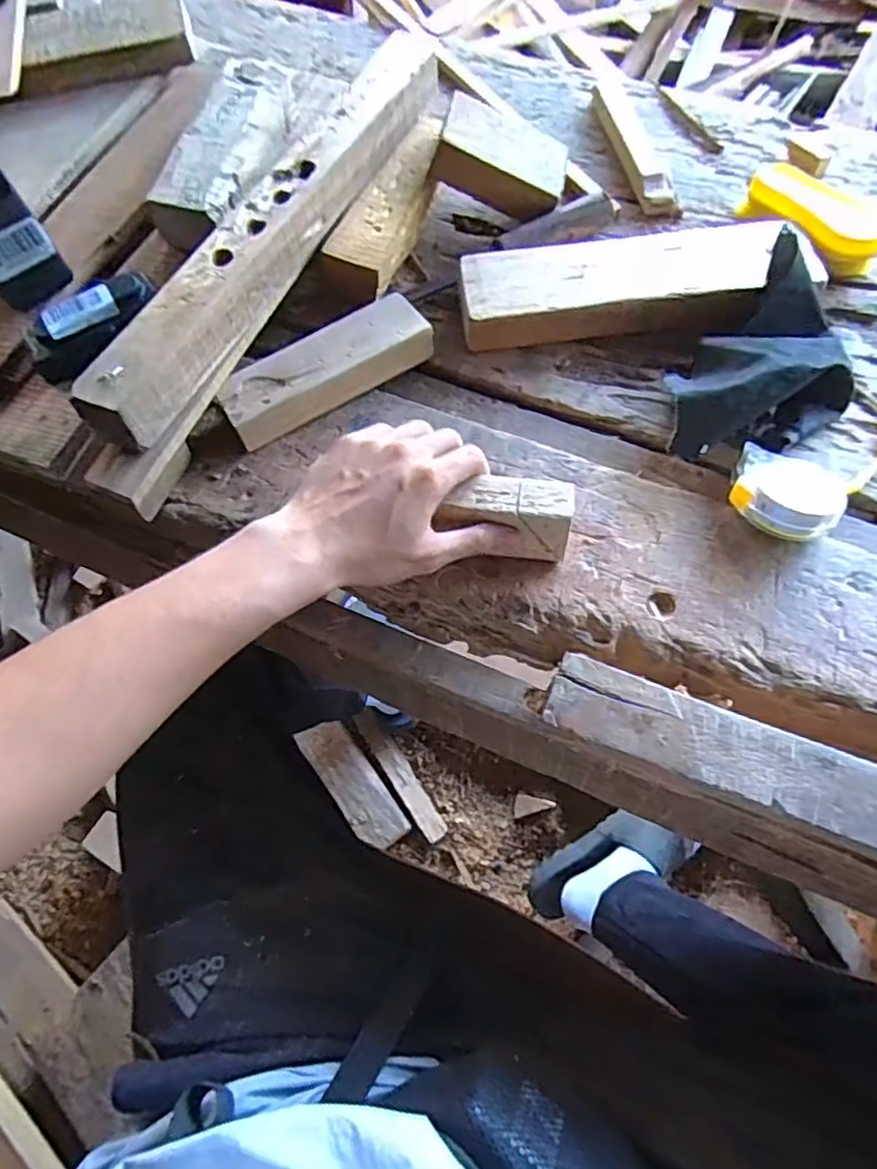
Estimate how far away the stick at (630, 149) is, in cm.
61.9
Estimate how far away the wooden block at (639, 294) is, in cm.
52.9
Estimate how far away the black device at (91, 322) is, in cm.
48.0
